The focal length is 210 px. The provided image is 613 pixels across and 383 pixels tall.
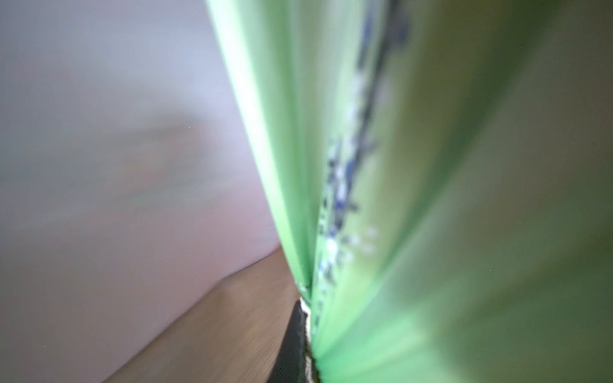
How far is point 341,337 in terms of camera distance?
7.2cm

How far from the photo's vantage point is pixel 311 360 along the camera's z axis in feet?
0.235

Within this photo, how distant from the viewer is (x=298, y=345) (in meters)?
0.069

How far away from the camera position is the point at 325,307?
0.077 m
